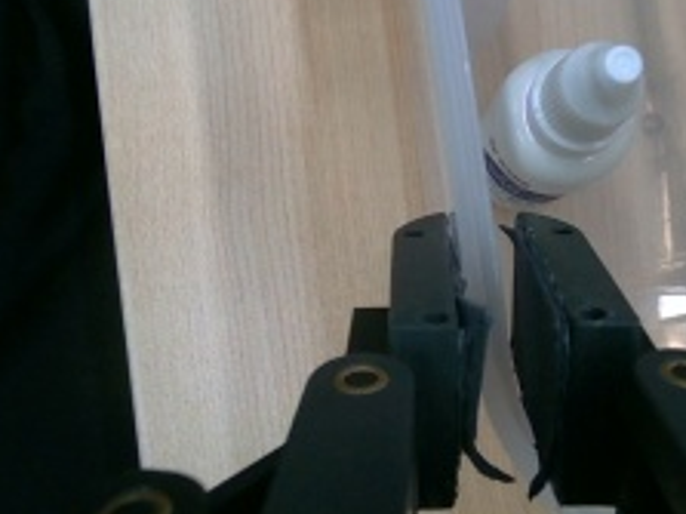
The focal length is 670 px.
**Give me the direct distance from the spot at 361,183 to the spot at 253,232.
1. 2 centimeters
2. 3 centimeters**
2

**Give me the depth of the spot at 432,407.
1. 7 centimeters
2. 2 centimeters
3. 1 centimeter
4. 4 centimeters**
1

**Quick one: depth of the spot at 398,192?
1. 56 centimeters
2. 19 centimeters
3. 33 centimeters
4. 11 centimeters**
2

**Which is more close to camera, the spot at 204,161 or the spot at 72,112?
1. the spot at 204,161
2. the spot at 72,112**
1

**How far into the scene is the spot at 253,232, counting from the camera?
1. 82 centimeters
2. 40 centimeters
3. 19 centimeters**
3

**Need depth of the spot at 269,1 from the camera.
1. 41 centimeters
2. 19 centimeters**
2

